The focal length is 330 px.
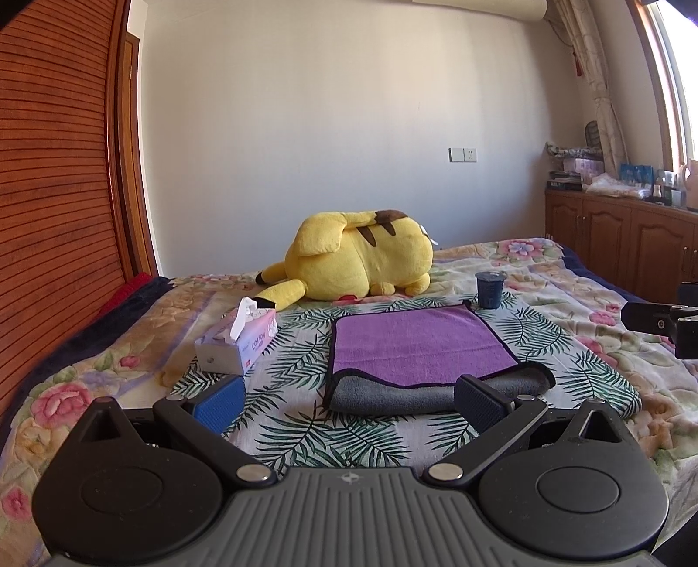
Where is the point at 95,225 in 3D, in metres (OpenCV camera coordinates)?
(-0.663, -0.198, 0.627)

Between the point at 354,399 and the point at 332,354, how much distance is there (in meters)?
0.142

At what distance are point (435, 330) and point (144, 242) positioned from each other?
168.7 cm

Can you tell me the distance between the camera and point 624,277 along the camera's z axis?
1.071 metres

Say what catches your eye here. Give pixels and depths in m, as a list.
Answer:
- towel (416, 345): 0.491 m

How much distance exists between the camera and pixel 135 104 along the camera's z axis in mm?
1276

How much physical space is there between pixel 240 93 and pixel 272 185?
0.562 metres

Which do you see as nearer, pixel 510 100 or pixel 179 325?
pixel 179 325

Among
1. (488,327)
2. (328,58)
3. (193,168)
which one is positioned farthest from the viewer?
(193,168)

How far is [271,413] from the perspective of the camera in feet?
1.162

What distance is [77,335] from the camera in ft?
1.630

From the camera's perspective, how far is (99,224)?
64.4 cm

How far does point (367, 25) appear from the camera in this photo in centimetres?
128.4

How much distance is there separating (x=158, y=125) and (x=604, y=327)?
2.117 metres

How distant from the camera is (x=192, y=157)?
1.494 meters

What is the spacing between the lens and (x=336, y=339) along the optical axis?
52.8 centimetres

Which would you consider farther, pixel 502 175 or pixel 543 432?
pixel 502 175

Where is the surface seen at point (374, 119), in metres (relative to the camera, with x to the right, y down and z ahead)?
(0.113, -0.943, 1.492)
